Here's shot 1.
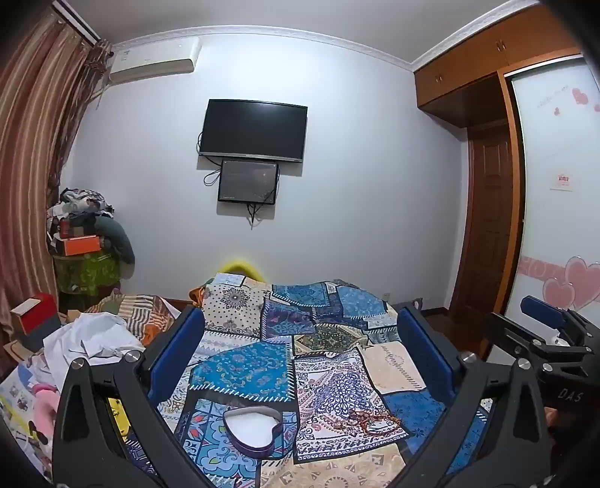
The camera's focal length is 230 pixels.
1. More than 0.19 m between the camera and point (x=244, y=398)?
Yes
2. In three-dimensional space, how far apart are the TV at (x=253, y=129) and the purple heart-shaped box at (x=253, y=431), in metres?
1.62
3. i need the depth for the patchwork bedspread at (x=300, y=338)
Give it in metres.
0.66
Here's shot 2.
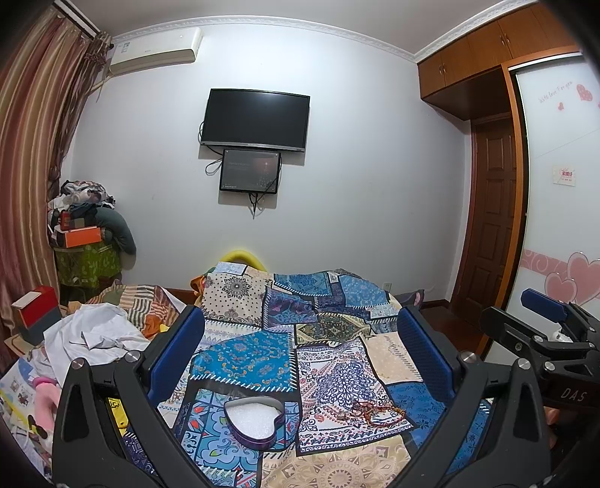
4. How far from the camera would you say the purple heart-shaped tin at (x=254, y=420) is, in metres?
0.28
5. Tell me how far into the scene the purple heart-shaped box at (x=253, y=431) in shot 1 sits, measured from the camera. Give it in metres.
0.27
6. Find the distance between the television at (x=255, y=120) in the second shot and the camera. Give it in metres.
1.41
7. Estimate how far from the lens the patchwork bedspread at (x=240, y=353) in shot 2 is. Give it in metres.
0.47
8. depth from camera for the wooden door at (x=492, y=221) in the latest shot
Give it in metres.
1.55
